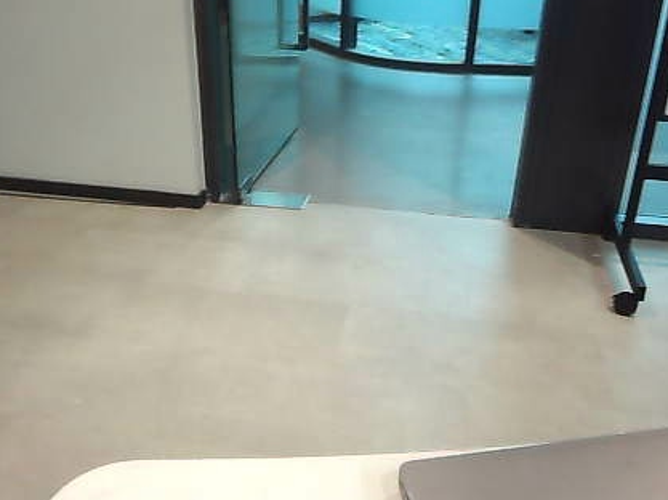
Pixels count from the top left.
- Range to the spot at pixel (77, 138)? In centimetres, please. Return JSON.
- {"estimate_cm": 256.7}
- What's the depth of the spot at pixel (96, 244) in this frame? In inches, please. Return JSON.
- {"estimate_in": 90.3}
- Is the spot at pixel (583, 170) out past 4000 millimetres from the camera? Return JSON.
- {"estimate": false}
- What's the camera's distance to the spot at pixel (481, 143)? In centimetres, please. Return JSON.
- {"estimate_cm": 328.5}
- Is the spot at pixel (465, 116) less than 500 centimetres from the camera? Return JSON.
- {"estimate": true}
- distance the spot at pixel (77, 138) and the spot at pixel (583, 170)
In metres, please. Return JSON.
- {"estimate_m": 1.720}
